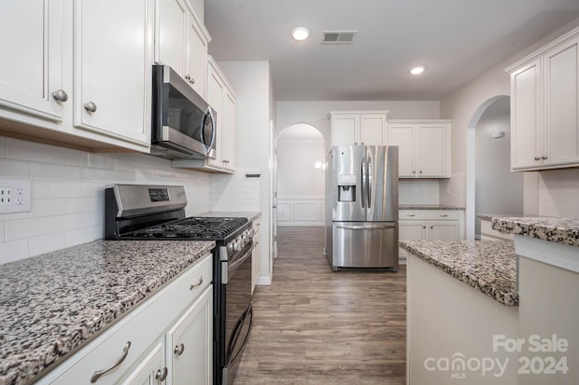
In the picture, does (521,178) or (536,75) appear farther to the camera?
(521,178)

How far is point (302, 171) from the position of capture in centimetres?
819

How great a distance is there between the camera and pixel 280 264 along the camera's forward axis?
393 centimetres

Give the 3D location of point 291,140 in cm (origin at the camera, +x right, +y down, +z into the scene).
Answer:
(7, -164, 810)

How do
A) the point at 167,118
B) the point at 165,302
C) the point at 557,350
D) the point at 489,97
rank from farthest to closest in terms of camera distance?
the point at 489,97, the point at 167,118, the point at 165,302, the point at 557,350

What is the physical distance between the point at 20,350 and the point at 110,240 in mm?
974

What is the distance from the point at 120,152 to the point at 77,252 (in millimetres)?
544

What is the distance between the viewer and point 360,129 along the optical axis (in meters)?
4.02

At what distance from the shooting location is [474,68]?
3288 mm

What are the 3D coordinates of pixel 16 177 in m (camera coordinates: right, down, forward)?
(-0.94, -0.05, 0.90)

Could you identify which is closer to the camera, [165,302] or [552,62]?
[165,302]

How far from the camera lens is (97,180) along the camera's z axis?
1.26m

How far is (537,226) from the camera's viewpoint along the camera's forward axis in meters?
0.61

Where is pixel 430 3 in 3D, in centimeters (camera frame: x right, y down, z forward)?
(117, -157, 213)

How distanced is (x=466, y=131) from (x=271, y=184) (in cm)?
293

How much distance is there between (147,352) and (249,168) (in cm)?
243

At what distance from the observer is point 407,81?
369cm

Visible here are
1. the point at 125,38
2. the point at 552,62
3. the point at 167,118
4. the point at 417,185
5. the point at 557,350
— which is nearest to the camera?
the point at 557,350

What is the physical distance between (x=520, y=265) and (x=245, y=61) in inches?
126

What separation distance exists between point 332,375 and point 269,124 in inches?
99.6

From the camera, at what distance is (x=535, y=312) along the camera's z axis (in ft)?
2.04

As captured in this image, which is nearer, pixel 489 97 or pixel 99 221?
pixel 99 221

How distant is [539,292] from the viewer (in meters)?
0.61
